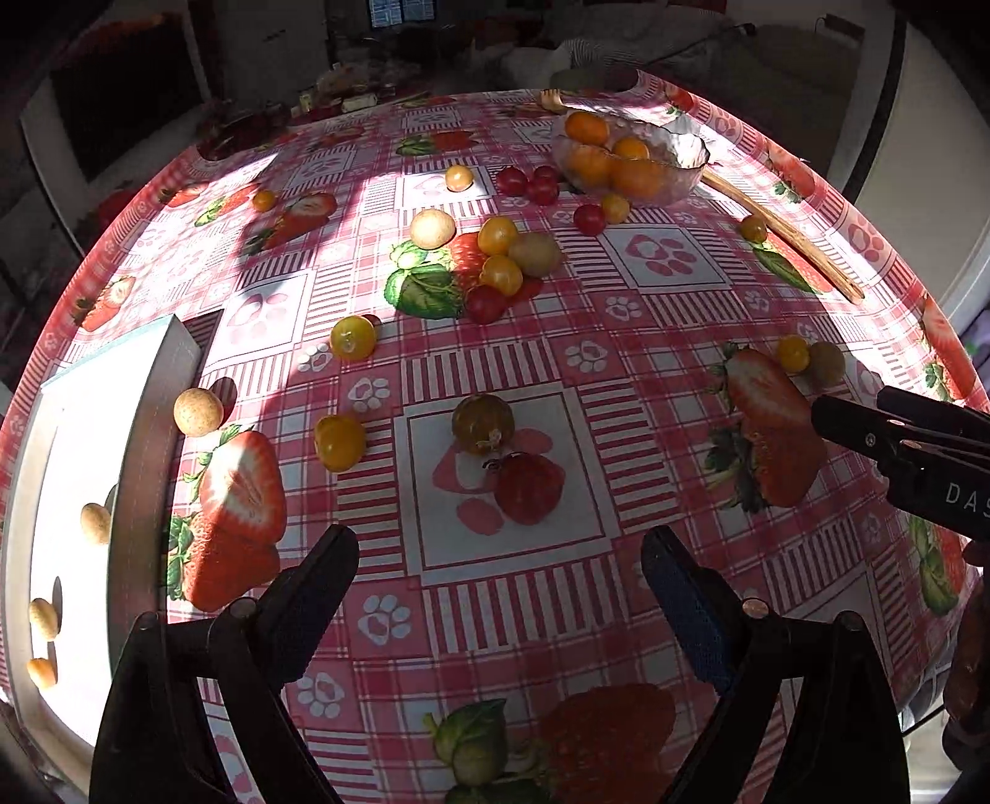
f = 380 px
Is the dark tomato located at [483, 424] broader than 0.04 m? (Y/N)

N

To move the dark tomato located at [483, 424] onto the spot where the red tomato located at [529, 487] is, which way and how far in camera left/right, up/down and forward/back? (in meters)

0.015 right / 0.020 down / 0.011 back

